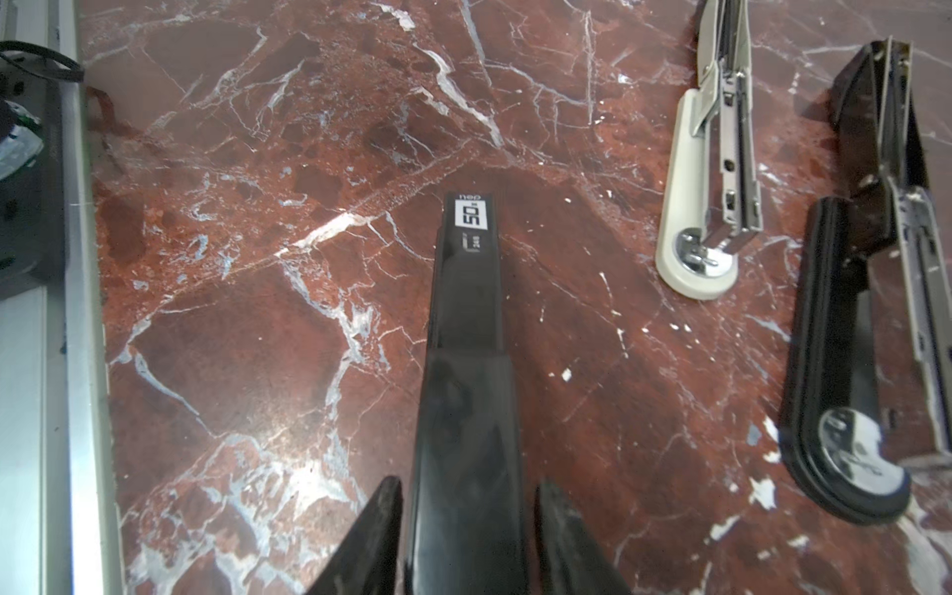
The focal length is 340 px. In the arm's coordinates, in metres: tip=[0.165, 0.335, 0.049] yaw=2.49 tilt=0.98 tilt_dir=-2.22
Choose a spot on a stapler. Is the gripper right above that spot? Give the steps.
Stapler: at (712, 217)
Where the gripper would land: (460, 491)
Error right in the picture ≈ 0.118 m
Error up in the picture ≈ 0.104 m
Picture right, in the arm's axes = (cos(yaw), sin(yaw)) = (cos(2.49), sin(2.49)) = (-0.795, 0.606)
Picture up, in the arm's axes = (-sin(yaw), cos(yaw)) = (-0.606, -0.795)
Move = error right · picture right + error up · picture up = 0.118 · (-0.795, 0.606) + 0.104 · (-0.606, -0.795) = (-0.157, -0.011) m
Goal = tip + move = (0.165, 0.335) + (-0.157, -0.011) = (0.008, 0.324) m
Length of the move = √((-0.157)² + (-0.011)²) = 0.157 m
Lined up (within 0.02 m)? 0.157 ≥ 0.02, so no
